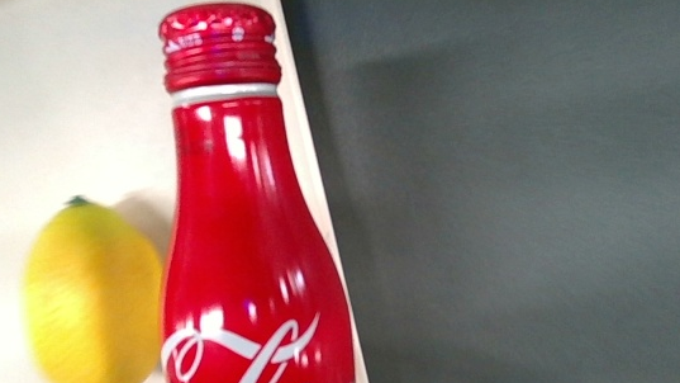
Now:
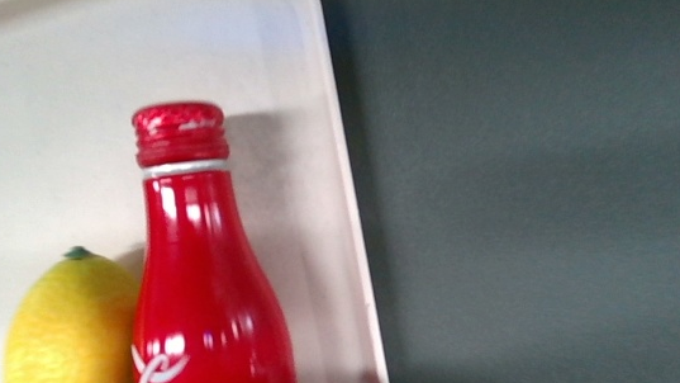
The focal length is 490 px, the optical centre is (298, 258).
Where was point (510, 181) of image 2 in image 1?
[453, 122]
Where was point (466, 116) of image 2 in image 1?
[412, 63]
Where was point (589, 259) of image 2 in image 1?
[523, 188]
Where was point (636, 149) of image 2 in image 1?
[562, 87]
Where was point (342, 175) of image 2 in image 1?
[303, 123]
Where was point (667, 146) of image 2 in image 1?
[589, 83]
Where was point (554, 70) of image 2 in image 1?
[488, 17]
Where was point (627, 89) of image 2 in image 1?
[553, 32]
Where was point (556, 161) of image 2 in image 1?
[492, 101]
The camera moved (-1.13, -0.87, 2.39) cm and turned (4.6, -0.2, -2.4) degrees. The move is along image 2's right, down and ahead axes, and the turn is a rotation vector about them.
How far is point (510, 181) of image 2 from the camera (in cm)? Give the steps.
Same point in image 1: (453, 122)
Lens distortion: small
Without the rotation = (453, 122) rotated by (-4.6, 0.2, 2.4) degrees = (457, 170)
Disparity in x = 457 − 510 = -53 px
Pixels from centre = 457 − 298 = 159 px
Depth = (focal length × move right − pixels from centre × move ahead) / disparity = (490 × (-1.13) − 159 × 2.39) / (-53) = (-553.7 − 380.01) / (-53) = -933.71 / (-53) = 17.6 cm
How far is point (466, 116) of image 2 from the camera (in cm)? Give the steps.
Same point in image 1: (412, 63)
Lens distortion: small
Without the rotation = (412, 63) rotated by (-4.6, 0.2, 2.4) degrees = (418, 112)
Disparity in x = 418 − 466 = -48 px
Pixels from centre = 418 − 298 = 120 px
Depth = (focal length × move right − pixels from centre × move ahead) / disparity = (490 × (-1.13) − 120 × 2.39) / (-48) = (-553.7 − 286.8) / (-48) = -840.5 / (-48) = 17.5 cm
